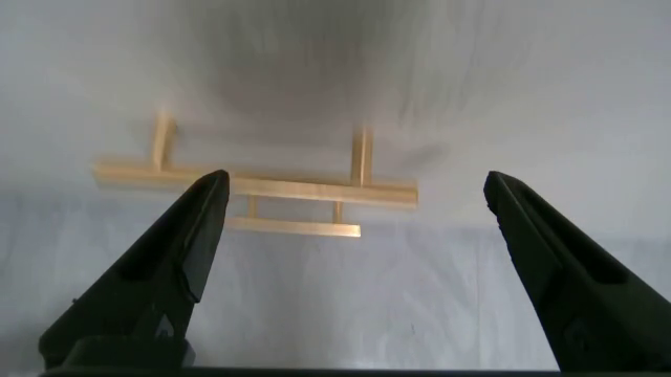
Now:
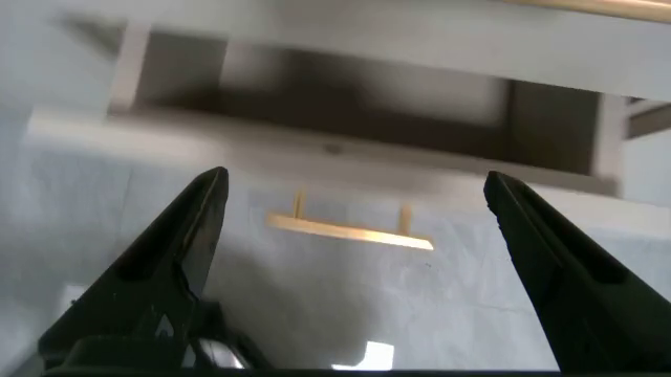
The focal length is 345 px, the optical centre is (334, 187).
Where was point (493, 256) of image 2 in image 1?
[490, 304]
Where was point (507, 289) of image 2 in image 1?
[513, 346]
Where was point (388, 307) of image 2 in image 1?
out of view
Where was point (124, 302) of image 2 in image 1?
on the gripper
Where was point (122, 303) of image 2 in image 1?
on the gripper
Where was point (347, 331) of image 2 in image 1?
out of view
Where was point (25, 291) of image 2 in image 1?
out of view
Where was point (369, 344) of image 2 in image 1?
out of view
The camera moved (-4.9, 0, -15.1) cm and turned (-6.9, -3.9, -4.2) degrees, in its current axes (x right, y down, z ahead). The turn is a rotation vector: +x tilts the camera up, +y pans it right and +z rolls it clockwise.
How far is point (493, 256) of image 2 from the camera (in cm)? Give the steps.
Match in image 1: (490, 304)
Lens distortion: small
With the camera's turn undone = (490, 304) rotated by (6.9, 3.9, 4.2) degrees = (505, 274)
Shift in y = 274 - 256 = 18 px
Pixels from centre = 274 - 187 = 87 px
Depth = (focal length * move down - pixels from centre * move ahead) / shift = (345 * 0 - 87 * (-15.1)) / 18 = (0 - (-1313.7)) / 18 = 1313.7 / 18 = 73.0 cm
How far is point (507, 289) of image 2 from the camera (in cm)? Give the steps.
Match in image 1: (513, 346)
Lens distortion: small
With the camera's turn undone = (513, 346) rotated by (6.9, 3.9, 4.2) degrees = (523, 316)
Shift in y = 316 - 289 = 27 px
Pixels from centre = 316 - 187 = 129 px
Depth = (focal length * move down - pixels from centre * move ahead) / shift = (345 * 0 - 129 * (-15.1)) / 27 = (0 - (-1947.9)) / 27 = 1947.9 / 27 = 72.1 cm
